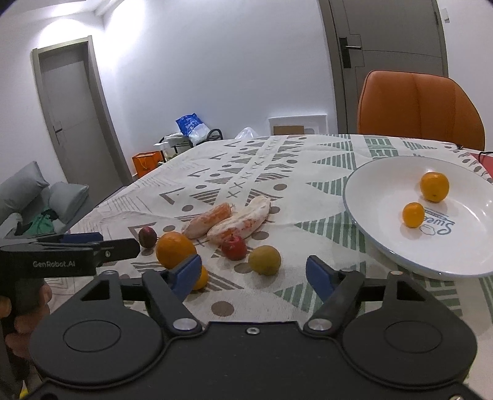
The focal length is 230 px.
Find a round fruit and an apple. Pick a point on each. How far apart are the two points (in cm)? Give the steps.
Round fruit: pixel (265, 260), depth ≈ 18.8 cm
Apple: pixel (234, 248), depth ≈ 21.3 cm
Offset in the image plane ≈ 2.8 cm
Depth offset = 21.3 - 18.8 = 2.5 cm
Straight-line distance = sqrt(offset in the image plane^2 + depth offset^2) = sqrt(2.8^2 + 2.5^2) = 3.8 cm
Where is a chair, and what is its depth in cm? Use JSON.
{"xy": [419, 108], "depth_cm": 56.3}
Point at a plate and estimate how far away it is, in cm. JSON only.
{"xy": [370, 215], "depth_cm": 20.9}
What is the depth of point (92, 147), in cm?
215.7
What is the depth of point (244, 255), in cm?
21.6
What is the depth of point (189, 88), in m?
1.85
